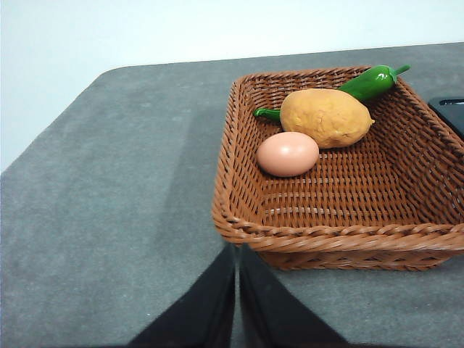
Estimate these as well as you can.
(1) Give me the range from the camera to the orange-yellow fruit. Measure in centimeters. Number only.
Solution: 33
(2) which of the green pepper and the pale egg does the camera see from farther away
Solution: green pepper
(3) I'm curious how wide the pale egg is. Measure in centimeters. Number only.
Solution: 6
(4) how far away is the wicker basket from the camera in this shot
Measure in centimeters. Number only.
Solution: 19
